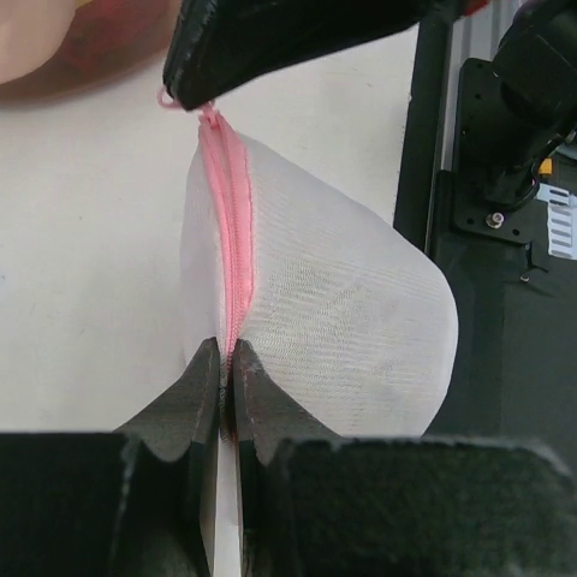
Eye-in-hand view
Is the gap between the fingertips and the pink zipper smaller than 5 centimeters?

No.

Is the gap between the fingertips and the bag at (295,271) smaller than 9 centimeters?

Yes.

